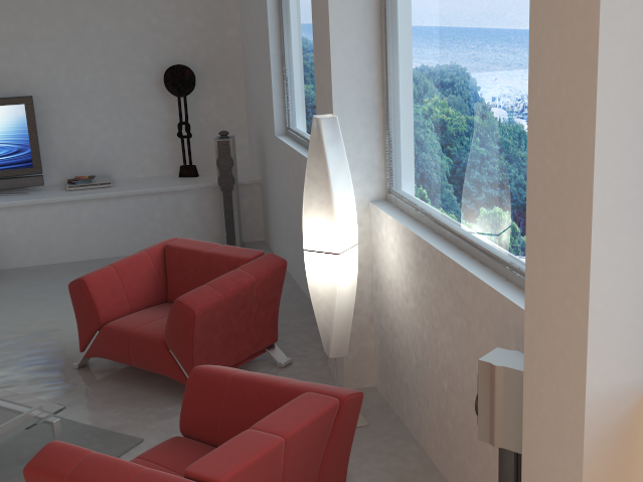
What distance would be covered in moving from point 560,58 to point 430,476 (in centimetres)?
265

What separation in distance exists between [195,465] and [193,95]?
631 centimetres

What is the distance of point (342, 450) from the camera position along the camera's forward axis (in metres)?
3.97

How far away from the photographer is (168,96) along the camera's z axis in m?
9.10

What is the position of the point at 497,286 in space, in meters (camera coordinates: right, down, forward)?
(0.74, 0.19, 3.73)

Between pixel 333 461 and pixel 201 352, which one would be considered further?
pixel 201 352

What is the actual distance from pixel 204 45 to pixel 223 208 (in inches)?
68.9

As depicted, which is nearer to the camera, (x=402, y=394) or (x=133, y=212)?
(x=402, y=394)

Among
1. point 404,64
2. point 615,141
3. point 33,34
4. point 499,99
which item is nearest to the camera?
point 615,141

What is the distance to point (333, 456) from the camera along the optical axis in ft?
12.9

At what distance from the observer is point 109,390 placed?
5.77 m

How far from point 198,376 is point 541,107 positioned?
2.30 meters

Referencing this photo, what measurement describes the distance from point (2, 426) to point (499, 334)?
8.81 ft

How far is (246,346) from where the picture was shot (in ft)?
19.0

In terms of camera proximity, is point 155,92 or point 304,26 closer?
point 304,26

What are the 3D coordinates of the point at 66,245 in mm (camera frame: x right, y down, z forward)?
(-2445, 39, 8621)

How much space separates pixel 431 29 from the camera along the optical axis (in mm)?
4404

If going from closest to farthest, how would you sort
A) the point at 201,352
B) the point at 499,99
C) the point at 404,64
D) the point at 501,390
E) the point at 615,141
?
the point at 615,141 → the point at 501,390 → the point at 499,99 → the point at 404,64 → the point at 201,352

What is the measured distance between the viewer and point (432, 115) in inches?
178

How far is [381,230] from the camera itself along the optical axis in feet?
16.9

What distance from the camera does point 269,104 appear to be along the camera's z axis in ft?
26.4

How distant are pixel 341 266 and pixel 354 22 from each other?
1.38 meters

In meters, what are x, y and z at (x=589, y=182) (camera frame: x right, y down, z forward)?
(0.75, -0.16, 2.50)
